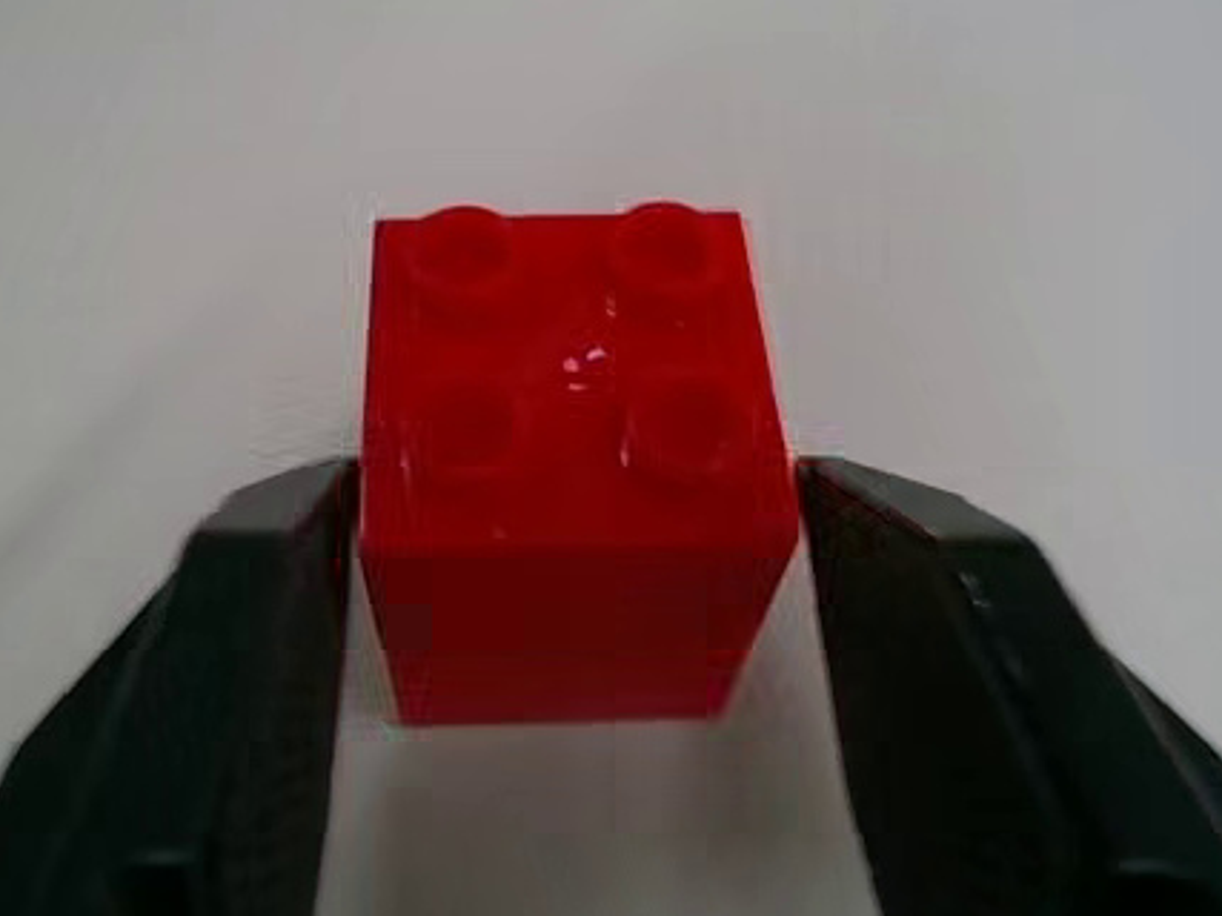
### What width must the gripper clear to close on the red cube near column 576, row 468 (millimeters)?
Approx. 33 mm.

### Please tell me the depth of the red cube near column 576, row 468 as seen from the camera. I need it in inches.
Approx. 3 in.

